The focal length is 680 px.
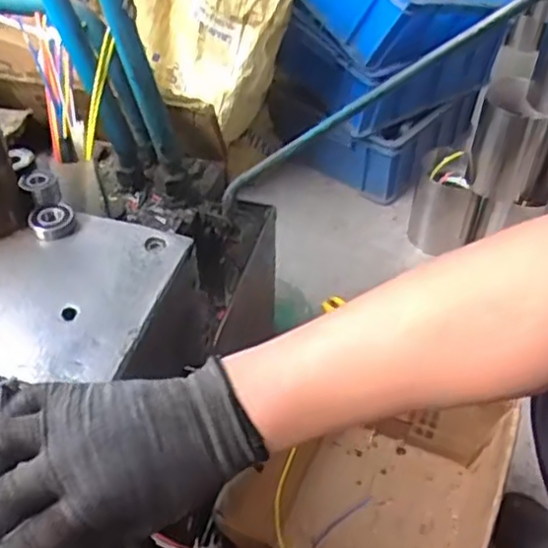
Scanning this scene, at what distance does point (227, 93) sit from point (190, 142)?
0.289m

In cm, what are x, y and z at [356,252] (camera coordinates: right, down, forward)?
(14.9, -3.8, 122.1)

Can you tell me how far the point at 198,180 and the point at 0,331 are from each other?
1.188 ft

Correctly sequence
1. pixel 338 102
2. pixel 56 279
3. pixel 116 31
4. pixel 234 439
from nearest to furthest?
pixel 234 439 < pixel 56 279 < pixel 116 31 < pixel 338 102

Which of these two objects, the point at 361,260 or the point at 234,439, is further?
the point at 361,260

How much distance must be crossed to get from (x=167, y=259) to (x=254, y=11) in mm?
571

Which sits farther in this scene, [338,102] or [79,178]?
[338,102]

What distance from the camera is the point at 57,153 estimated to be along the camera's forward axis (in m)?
0.709

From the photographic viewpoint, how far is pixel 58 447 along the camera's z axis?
0.365 m

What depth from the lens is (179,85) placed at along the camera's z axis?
124.2cm

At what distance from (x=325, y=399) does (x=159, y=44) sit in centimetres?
100.5

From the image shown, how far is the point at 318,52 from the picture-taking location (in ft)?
4.117

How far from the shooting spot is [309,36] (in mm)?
1249

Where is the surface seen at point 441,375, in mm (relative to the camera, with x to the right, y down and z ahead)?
(95, 57, 381)

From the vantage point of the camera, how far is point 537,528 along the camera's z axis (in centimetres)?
83.6

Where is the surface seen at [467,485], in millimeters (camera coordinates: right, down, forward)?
(272, 297, 939)

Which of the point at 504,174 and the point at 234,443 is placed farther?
the point at 504,174

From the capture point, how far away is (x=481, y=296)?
0.360 meters

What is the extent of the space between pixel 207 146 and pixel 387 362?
570 mm

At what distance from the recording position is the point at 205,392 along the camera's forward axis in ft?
1.317

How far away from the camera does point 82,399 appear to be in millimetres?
390

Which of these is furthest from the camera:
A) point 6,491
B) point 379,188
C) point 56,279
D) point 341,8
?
point 379,188

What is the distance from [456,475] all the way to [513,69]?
1379mm
